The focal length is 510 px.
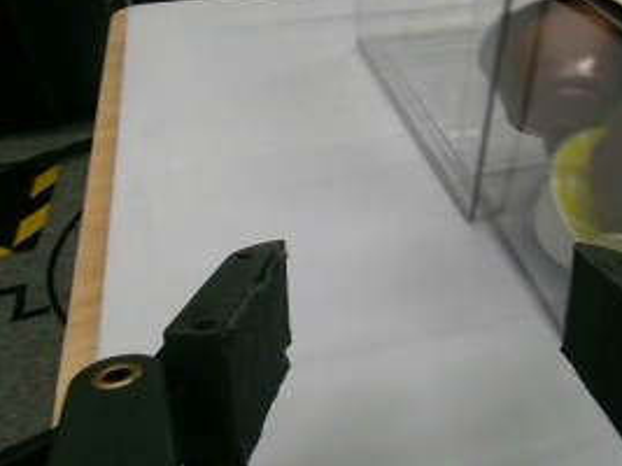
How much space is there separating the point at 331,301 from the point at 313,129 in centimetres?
16.5

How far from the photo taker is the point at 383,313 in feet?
0.84

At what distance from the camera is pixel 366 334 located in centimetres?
24.5

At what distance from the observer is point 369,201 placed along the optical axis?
324 millimetres

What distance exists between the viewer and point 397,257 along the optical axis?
0.29 m

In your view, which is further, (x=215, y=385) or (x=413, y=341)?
(x=413, y=341)

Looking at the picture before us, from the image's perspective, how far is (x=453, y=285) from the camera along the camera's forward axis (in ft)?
0.90

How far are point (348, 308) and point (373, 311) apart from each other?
1.3 centimetres

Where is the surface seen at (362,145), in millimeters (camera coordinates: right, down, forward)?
(38, -63, 368)

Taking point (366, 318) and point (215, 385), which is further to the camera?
point (366, 318)

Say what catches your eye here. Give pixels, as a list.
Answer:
- box wall [536, 203]

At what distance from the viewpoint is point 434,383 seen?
0.23 metres

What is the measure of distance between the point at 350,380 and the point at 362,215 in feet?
0.39

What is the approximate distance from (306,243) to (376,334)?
0.238ft

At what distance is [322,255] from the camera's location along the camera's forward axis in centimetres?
28.5

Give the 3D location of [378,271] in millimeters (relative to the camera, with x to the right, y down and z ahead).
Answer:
(38, 21, 279)

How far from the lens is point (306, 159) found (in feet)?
1.16
